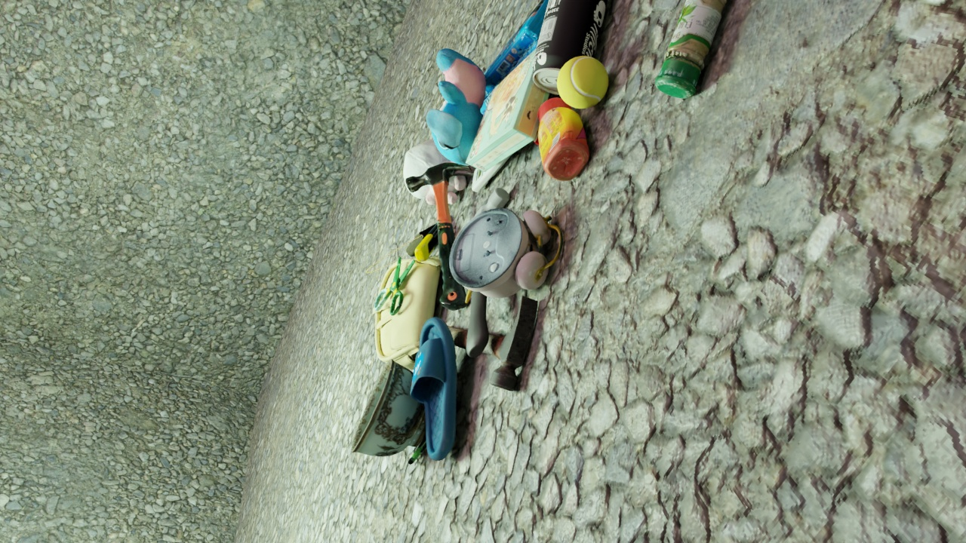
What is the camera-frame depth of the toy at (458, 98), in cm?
121.6
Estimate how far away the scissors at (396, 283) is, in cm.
127.5
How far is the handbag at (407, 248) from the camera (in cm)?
135.3
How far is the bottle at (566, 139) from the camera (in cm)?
92.4
